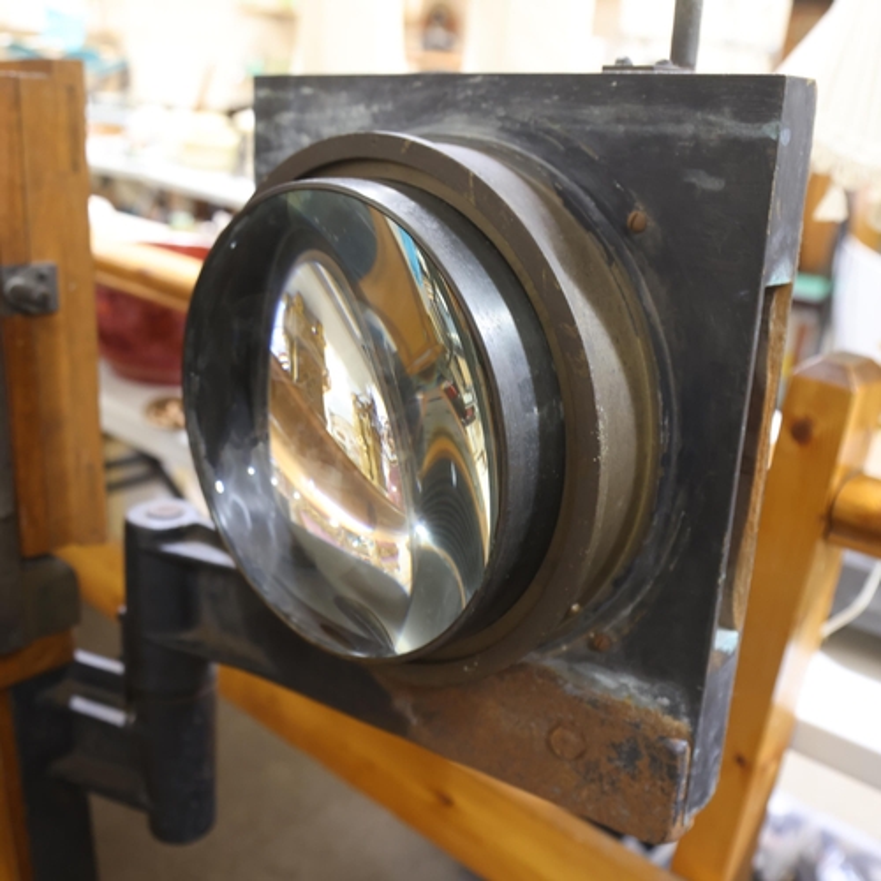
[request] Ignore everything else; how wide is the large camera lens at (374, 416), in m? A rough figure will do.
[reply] 0.16 m.
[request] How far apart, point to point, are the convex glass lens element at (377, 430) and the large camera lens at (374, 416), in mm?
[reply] 5 mm.
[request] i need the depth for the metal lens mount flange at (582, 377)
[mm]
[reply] 402 mm.
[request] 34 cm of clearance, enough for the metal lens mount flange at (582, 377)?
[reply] Yes.
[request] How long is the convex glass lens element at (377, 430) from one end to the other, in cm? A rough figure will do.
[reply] 15 cm.
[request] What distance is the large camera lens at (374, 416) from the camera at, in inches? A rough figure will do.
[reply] 18 in.
